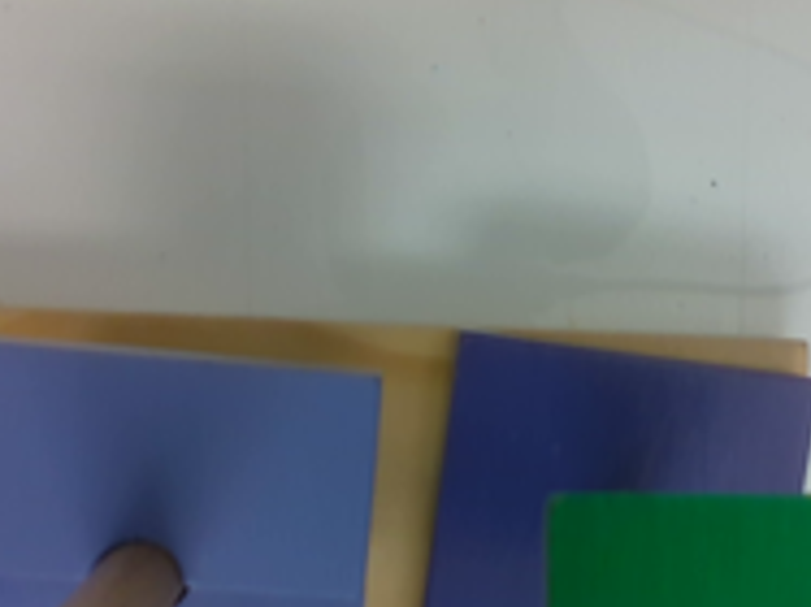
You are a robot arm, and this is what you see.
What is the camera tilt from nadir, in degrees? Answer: 1
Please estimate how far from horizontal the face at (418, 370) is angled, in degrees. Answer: 8
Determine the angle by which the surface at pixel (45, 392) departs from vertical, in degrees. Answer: 88
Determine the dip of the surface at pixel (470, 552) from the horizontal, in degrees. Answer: 8
